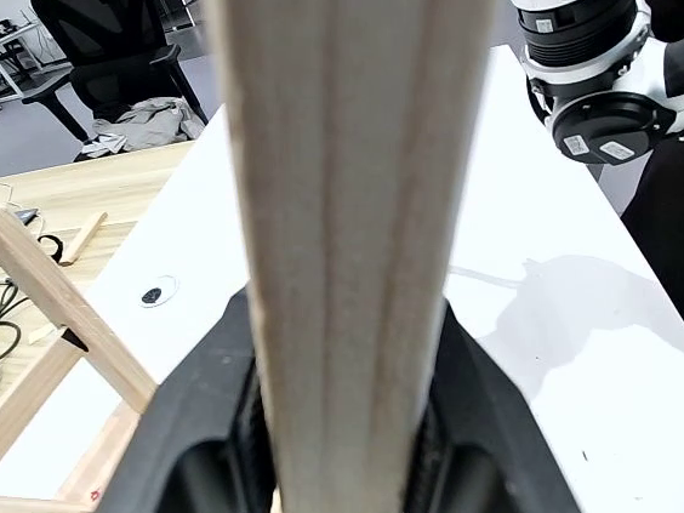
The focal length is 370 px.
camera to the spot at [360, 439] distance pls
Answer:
That's 6.0 cm.
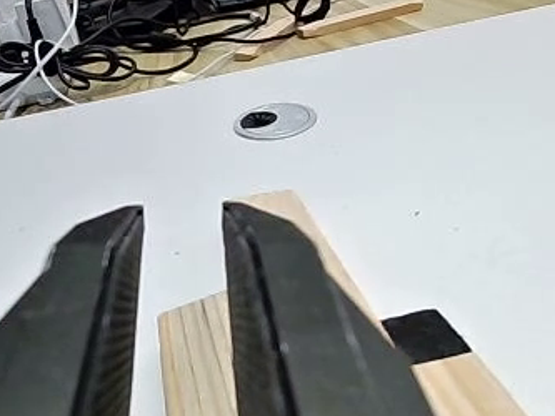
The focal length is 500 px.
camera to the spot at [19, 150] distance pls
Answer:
That's 35.9 cm.
